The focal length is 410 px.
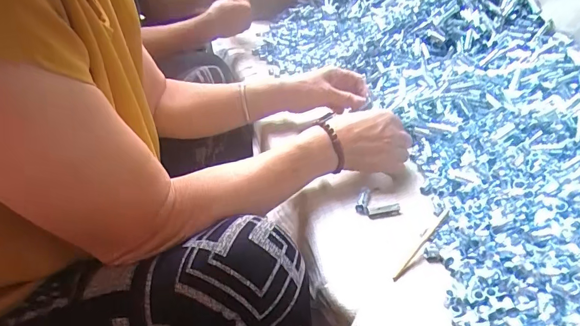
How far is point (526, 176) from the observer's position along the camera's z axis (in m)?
0.440

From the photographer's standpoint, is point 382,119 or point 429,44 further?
point 429,44

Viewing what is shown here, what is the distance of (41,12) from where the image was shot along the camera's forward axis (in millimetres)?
263

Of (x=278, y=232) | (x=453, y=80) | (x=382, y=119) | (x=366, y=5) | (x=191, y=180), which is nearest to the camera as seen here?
(x=278, y=232)

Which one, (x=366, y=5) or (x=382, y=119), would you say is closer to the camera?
(x=382, y=119)

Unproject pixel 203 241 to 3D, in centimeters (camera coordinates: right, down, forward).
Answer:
(-7.3, 6.6, 34.5)

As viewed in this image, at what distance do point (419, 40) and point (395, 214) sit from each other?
0.437 m

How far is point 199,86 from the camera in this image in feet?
2.015

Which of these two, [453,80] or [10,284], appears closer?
[10,284]

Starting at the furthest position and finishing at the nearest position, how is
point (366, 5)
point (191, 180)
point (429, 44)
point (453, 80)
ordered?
point (366, 5) → point (429, 44) → point (453, 80) → point (191, 180)

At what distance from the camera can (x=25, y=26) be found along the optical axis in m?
0.254

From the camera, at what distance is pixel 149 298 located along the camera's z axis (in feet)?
1.108

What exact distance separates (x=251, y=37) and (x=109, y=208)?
79.1cm

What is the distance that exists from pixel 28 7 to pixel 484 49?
71.6cm

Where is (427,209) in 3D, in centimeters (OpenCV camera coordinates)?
(15.7, 5.3, 46.5)

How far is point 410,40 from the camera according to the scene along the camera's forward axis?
0.776m

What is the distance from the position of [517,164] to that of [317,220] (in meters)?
0.232

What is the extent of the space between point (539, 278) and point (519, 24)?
593 millimetres

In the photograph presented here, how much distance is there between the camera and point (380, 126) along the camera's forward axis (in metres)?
0.488

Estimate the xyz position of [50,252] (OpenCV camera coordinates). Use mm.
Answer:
(-216, 81, 368)

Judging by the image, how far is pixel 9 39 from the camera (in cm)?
26.0

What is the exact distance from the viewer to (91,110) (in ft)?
1.032

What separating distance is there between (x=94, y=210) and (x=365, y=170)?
306mm
